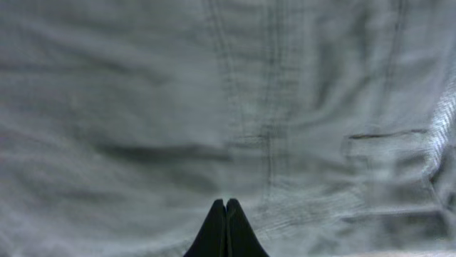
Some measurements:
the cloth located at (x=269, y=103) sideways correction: right: 23 mm
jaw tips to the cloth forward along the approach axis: 47 mm
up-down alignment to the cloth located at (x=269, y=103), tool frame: up: 30 mm
